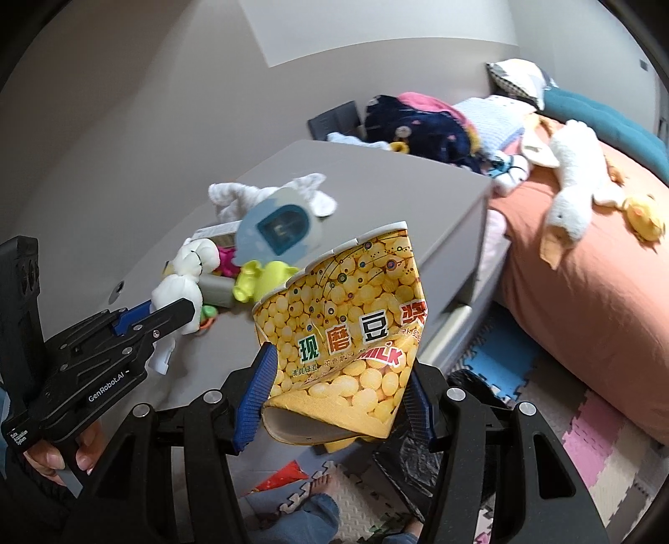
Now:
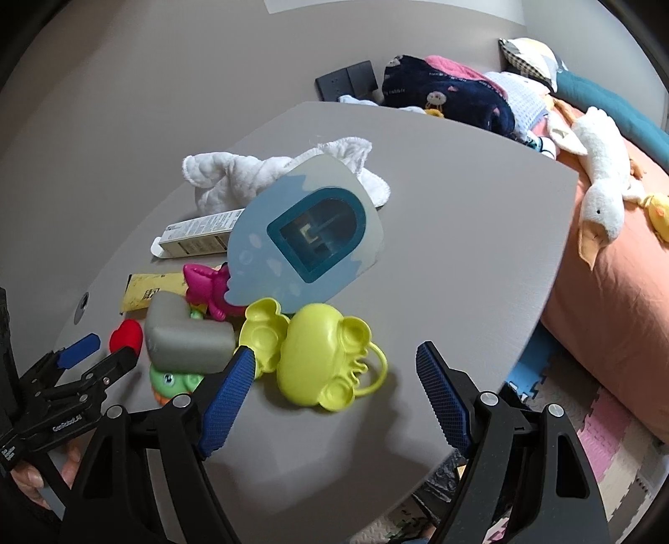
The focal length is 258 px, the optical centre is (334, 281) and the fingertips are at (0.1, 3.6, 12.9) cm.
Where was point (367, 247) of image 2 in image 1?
[311, 238]
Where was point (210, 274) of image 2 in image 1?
[226, 251]
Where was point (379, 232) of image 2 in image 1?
[319, 230]
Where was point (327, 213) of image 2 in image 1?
[289, 218]
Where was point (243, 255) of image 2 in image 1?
[243, 239]
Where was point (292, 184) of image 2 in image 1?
[269, 203]
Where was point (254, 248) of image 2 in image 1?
[249, 235]
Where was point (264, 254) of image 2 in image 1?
[254, 238]
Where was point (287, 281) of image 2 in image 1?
[266, 254]
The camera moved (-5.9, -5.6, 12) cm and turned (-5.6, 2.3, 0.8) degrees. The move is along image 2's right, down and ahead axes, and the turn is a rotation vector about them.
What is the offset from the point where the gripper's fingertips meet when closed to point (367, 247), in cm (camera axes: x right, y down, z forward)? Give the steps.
In image 1: (311, 238)
Lens distortion: small
With the camera's turn undone = (311, 238) rotated by (5.6, -2.3, -0.8) degrees = (299, 212)
Shift in x = 299 − 367 = -68 px
Pixels from centre = 299 − 334 = -35 px
Depth = (focal length × move right − pixels from centre × move ahead) ÷ shift = (258 × (-5.9) − (-35) × 12) ÷ (-68) = (-1522.2 − (-420)) ÷ (-68) = -1102.2 ÷ (-68) = 16.2 cm
Right of the camera = (x − centre x) × depth ÷ focal length = (367 − 334) × 16.2 ÷ 258 = 2.1 cm
Down from the camera = (y − centre y) × depth ÷ focal length = (247 − 281) × 16.2 ÷ 258 = -2.1 cm
Offset = (right, down, depth) − fingertips = (2.1, -2.1, 16.2) − (0.1, 3.6, 12.9) = (2.0, -5.7, 3.3) cm
Between the fingers? no
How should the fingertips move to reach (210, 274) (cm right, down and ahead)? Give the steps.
In image 1: (226, 251)
Lens distortion: small
With the camera's turn undone = (226, 251) rotated by (5.6, -2.3, -0.8) degrees = (211, 226)
Shift in y = 226 − 274 = -48 px
Pixels from centre = 226 − 281 = -55 px
Depth = (focal length × move down − pixels from centre × move ahead) ÷ shift = (258 × (-5.6) − (-55) × 12) ÷ (-48) = (-1444.8 − (-660)) ÷ (-48) = -784.8 ÷ (-48) = 16.3 cm
Right of the camera ≈ -8.6 cm
Down from the camera ≈ -0.5 cm
Offset = (right, down, depth) − fingertips = (-8.6, -0.5, 16.3) − (0.1, 3.6, 12.9) = (-8.7, -4.1, 3.4) cm
Between the fingers? no
